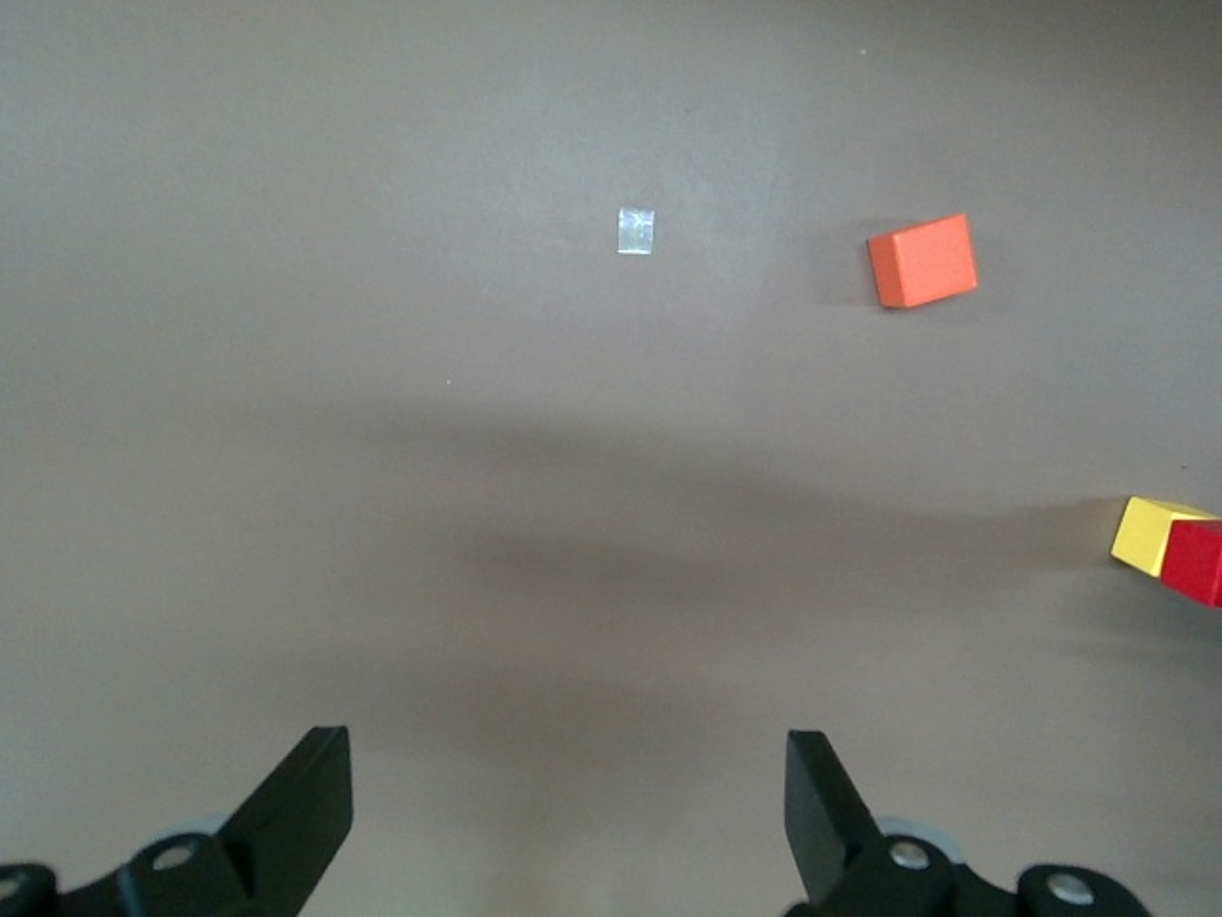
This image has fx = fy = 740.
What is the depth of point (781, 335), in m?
0.541
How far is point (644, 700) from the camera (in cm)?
60.4
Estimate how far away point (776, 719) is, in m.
0.609
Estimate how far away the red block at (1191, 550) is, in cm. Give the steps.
Actual size ≈ 5.2 cm
Edges: (1191, 522), (1191, 597)
Size in pixels = 597 − 522 = 75 px
Distance from the camera = focal length × actual size / size in pixels = 740 × 5.2 / 75 = 51.3 cm
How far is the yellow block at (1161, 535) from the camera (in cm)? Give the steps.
Actual size ≈ 5.3 cm
Edges: (1147, 571), (1174, 504)
Size in pixels = √((1174 − 1147)² + (571 − 504)²) = 72 px
Distance from the camera = focal length × actual size / size in pixels = 740 × 5.3 / 72 = 54.5 cm
